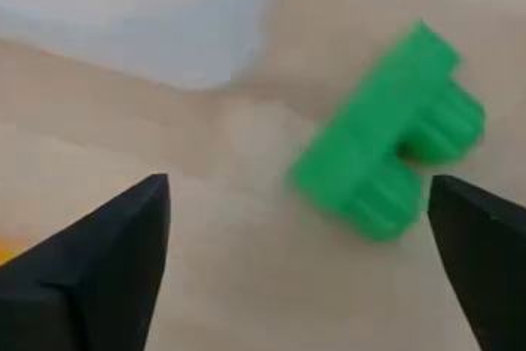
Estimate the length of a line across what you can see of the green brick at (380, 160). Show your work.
True size ≈ 6.8 cm
Endpoints: (335, 216), (457, 66)
Apparent size = √((457 − 335)² + (216 − 66)²) = 193 px
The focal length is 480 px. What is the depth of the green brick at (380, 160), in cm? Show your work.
Depth = focal length × true size ÷ apparent size = 480 × 6.8 ÷ 193 = 16.9 cm
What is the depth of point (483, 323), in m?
0.085
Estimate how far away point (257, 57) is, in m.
0.192
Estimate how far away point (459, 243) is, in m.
0.092
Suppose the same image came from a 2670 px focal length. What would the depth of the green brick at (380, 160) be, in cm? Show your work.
Depth = focal length × true size ÷ apparent size = 2670 × 6.8 ÷ 193 = 94.1 cm
